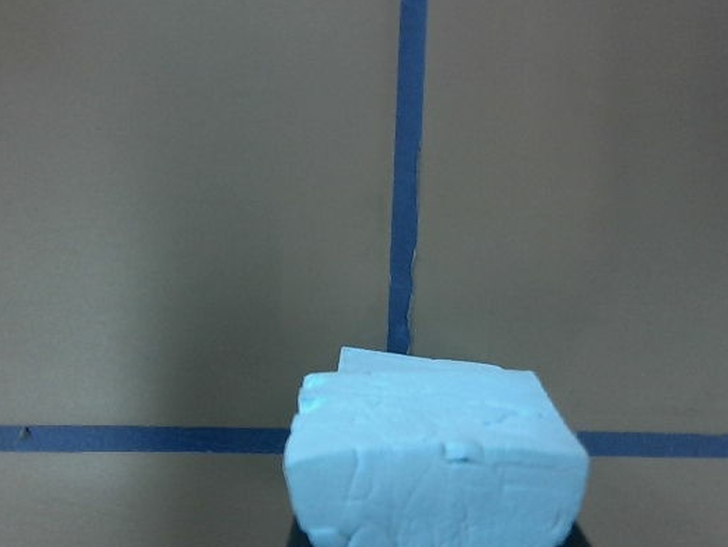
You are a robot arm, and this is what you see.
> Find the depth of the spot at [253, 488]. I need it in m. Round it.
About 0.25 metres
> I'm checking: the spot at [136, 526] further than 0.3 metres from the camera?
Nope
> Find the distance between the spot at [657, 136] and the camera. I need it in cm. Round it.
About 24 centimetres
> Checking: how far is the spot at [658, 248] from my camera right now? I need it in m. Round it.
About 0.25 metres
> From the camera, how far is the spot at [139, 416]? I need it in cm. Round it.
About 24 centimetres
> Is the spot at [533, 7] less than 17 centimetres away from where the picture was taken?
Nope
